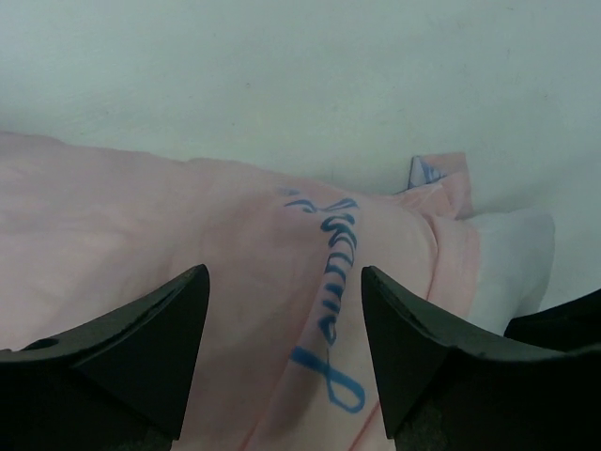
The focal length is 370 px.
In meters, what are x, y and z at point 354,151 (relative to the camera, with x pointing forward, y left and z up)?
(0.357, -0.054, 0.075)

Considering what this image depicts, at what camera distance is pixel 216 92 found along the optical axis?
329 millimetres

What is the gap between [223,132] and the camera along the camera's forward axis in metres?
0.330

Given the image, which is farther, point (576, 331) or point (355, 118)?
point (355, 118)

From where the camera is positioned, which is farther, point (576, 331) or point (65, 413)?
point (576, 331)

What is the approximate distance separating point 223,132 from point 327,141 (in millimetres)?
97

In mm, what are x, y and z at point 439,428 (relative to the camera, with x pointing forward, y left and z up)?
(72, -28, -39)

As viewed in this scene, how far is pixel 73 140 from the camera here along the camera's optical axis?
0.308 metres

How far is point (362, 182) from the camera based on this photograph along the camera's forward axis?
0.358 m

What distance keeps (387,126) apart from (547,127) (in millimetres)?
199

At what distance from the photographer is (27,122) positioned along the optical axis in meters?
0.301

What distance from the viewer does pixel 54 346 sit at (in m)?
0.073

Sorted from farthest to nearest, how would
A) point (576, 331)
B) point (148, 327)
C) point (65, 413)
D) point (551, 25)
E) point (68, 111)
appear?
1. point (551, 25)
2. point (68, 111)
3. point (576, 331)
4. point (148, 327)
5. point (65, 413)

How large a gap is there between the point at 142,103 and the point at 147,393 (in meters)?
0.286

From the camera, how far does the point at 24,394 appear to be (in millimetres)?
52

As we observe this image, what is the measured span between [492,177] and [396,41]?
0.173 metres

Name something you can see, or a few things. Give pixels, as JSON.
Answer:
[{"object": "pillow", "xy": [513, 254]}]

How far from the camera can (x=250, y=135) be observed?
0.335 meters
